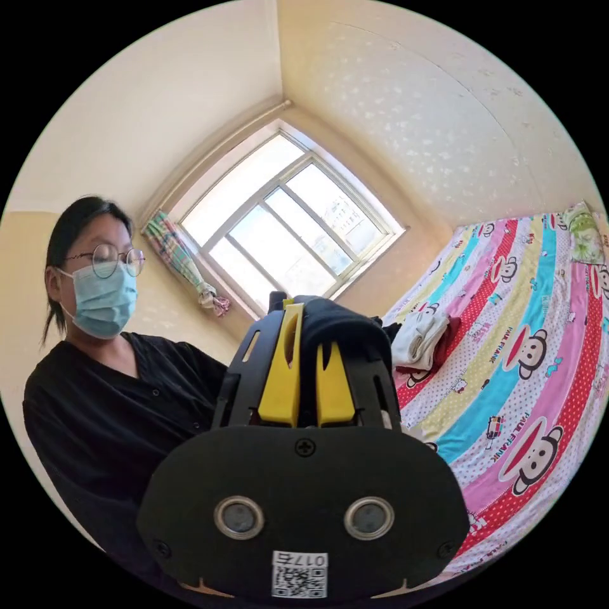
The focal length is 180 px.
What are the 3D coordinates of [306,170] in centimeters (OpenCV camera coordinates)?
(0.7, -165.2, 170.3)

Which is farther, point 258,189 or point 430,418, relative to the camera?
point 258,189

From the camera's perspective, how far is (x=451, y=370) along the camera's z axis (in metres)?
0.508

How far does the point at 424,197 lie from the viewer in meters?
1.217

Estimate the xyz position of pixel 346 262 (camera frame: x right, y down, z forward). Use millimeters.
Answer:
(437, -528, 1861)

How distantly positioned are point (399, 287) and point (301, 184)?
157.9cm

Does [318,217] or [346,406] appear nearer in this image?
[346,406]

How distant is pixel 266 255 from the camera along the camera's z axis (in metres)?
1.887

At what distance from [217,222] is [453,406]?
2.571 m

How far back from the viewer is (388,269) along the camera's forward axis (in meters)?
1.606

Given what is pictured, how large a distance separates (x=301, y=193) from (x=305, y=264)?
0.845m

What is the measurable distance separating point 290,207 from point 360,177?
827mm

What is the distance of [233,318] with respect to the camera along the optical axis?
176.2cm

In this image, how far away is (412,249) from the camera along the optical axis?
1.546 metres

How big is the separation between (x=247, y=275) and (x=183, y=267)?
71.7 cm

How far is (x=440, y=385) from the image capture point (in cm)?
50.5

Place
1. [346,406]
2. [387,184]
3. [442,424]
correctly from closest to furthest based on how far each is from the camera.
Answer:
[346,406]
[442,424]
[387,184]

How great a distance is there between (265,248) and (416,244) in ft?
5.318

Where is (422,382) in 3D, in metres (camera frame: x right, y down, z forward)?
(0.465, 0.288, 0.584)

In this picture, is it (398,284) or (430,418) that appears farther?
(398,284)

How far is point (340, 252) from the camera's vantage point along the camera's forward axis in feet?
6.055

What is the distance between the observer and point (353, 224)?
1.793m

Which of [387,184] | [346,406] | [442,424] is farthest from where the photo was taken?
[387,184]
